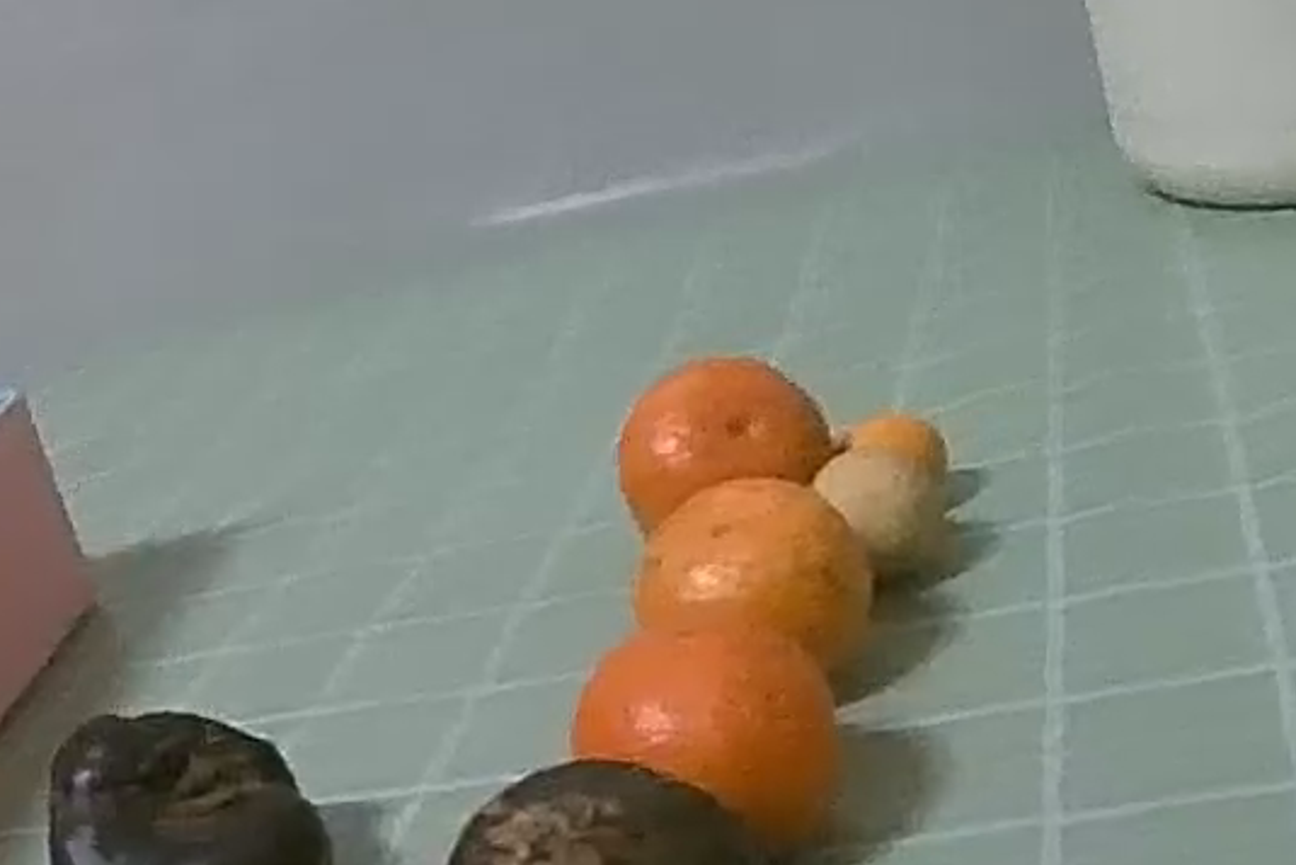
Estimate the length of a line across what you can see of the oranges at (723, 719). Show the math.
Physical span: about 3.9 cm
Edge pixels: (602, 664), (840, 773)
Span in the image = sqrt((840 - 602)^2 + (773 - 664)^2) = 262 px
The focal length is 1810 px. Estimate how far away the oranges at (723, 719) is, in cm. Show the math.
Distance = focal length * physical span / span in the image = 1810 * 3.9 / 262 = 26.9 cm
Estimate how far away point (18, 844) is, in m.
0.341
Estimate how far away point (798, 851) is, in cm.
27.7
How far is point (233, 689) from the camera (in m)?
0.386
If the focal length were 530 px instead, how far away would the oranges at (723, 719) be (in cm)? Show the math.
Distance = focal length * physical span / span in the image = 530 * 3.9 / 262 = 7.9 cm
